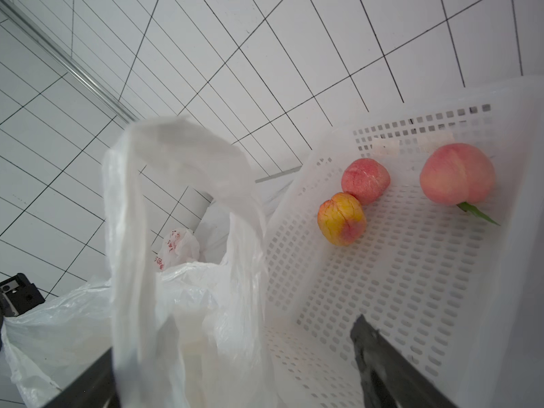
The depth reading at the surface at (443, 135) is 30.8 cm.
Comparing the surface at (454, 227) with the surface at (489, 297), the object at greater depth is the surface at (454, 227).
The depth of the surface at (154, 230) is 78.4 cm.
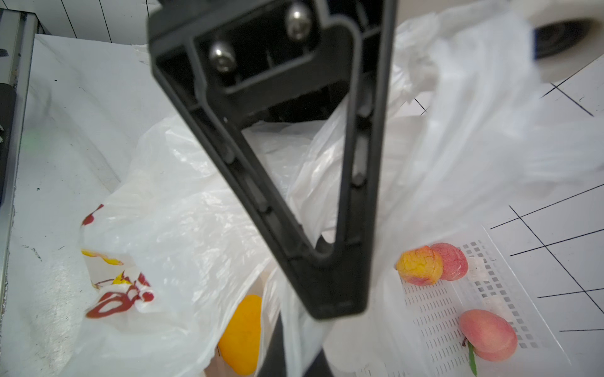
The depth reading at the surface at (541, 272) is 40.3 cm.
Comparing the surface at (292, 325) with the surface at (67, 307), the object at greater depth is the surface at (67, 307).
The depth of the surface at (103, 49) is 43.1 cm.
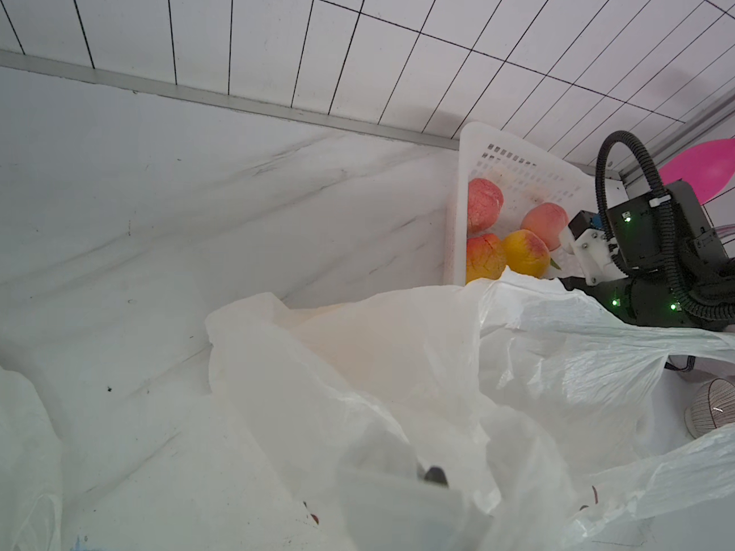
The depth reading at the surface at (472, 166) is 50.1 cm.
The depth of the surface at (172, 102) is 45.0 cm.
